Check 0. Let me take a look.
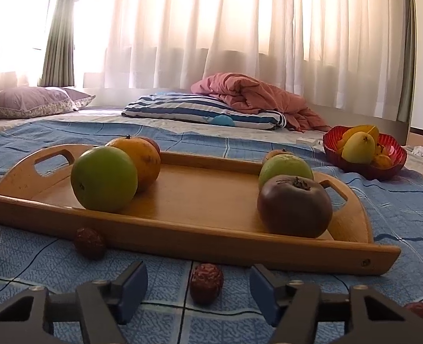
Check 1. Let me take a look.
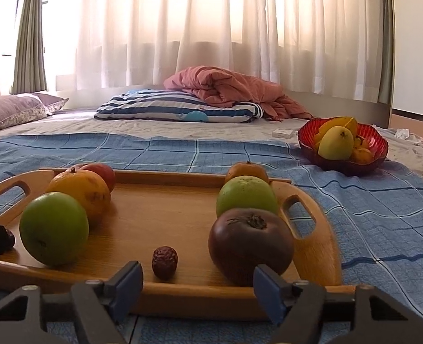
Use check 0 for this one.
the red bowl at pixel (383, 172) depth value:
0.55 m
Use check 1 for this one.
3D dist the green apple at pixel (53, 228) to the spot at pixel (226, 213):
0.13 m
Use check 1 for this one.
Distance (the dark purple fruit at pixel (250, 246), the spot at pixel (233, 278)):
0.03 m
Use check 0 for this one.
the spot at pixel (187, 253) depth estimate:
0.20 m
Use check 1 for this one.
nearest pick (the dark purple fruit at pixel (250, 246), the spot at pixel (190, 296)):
The spot at pixel (190, 296)
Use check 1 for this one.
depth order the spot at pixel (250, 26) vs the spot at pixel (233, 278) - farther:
The spot at pixel (250, 26)
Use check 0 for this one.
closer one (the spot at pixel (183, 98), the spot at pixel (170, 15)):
The spot at pixel (183, 98)
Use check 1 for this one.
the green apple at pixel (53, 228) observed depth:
0.19 m
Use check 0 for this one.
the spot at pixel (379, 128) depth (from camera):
1.68 m
